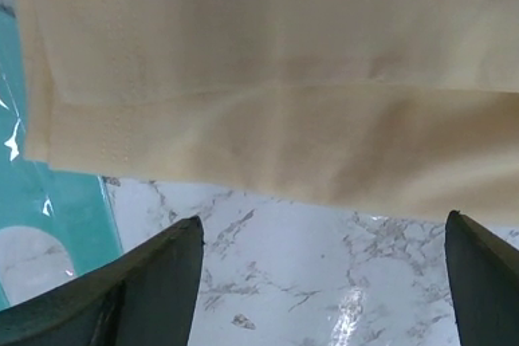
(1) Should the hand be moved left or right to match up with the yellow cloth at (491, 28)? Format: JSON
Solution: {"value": "right"}
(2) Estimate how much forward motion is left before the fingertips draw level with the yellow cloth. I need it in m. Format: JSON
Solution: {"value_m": 0.05}
